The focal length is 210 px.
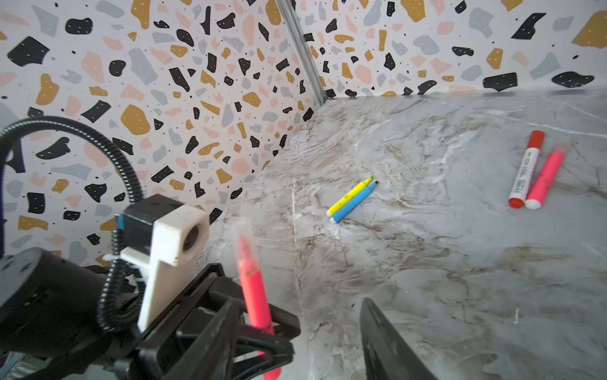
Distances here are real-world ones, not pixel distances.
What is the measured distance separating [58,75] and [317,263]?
0.63m

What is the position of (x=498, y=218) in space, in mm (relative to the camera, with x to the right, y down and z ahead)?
(284, 41, 303)

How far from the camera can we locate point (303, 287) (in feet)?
1.22

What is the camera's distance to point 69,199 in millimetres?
485

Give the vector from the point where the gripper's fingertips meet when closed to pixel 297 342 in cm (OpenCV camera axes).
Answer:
(-0.1, 16.7, 22.7)

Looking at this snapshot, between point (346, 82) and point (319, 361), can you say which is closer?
point (319, 361)

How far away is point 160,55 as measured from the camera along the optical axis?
0.53m

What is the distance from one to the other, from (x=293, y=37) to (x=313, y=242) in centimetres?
64.9

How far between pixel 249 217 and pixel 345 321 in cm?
34.3

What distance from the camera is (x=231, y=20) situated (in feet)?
1.98

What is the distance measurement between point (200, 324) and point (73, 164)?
1.840 feet

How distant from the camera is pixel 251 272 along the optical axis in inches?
5.68

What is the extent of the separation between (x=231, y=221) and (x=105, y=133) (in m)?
0.35

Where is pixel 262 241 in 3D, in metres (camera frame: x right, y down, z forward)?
(-0.084, 0.115, 0.492)

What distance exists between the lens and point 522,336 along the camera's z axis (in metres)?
0.23

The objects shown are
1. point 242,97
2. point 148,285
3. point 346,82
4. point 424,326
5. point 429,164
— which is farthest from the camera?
point 346,82

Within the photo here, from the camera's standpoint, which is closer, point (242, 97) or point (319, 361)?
point (319, 361)

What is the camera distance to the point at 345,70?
2.319 ft

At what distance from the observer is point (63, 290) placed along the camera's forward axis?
15.6 centimetres

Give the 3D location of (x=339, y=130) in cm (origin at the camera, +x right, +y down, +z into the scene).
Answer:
(12.2, -16.0, 63.6)

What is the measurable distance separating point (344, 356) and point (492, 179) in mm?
341

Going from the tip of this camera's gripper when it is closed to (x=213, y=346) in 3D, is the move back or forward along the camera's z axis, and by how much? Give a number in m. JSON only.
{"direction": "back", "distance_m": 0.026}

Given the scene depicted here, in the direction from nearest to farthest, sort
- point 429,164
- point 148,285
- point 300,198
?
point 148,285
point 429,164
point 300,198

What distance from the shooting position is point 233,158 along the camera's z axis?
0.70 meters

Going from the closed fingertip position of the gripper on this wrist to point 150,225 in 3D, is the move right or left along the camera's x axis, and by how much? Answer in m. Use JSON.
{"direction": "left", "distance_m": 0.094}

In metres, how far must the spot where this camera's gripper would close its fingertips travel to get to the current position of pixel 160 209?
0.12

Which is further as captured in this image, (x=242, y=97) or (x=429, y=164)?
(x=242, y=97)
